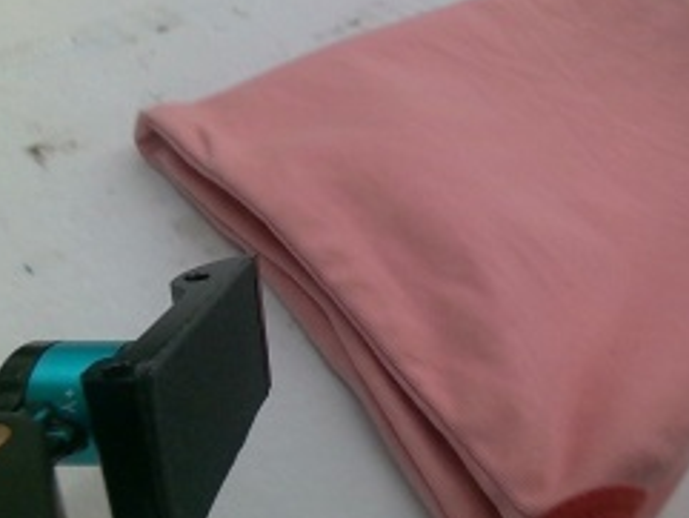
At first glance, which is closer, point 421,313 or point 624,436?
point 624,436

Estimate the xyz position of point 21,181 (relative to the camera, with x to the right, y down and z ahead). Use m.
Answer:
(-0.087, -0.021, 0.184)

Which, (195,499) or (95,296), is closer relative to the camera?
(195,499)

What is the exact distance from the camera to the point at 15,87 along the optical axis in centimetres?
21.0

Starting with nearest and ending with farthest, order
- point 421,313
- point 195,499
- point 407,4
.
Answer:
1. point 195,499
2. point 421,313
3. point 407,4

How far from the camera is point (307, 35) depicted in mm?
257

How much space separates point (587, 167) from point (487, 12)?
95mm

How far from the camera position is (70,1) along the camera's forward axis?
0.813 feet

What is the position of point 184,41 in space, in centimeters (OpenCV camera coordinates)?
(-5.7, -7.9, 24.1)

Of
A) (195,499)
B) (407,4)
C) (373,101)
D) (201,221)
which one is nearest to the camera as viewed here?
(195,499)

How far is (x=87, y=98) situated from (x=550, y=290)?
156 mm

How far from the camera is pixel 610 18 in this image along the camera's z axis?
284 mm

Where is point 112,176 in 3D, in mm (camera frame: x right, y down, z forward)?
(-65, -23, 190)

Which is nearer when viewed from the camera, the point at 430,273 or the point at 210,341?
the point at 210,341

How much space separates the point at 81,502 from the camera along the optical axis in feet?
0.417

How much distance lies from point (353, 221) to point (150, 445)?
4.38 inches

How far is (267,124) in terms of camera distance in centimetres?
19.8

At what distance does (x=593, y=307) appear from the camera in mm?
171

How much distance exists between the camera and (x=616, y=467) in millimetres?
128

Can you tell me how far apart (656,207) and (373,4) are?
0.515ft

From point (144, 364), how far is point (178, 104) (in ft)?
0.476

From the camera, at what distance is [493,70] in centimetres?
24.6

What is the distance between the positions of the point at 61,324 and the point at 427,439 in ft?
0.293
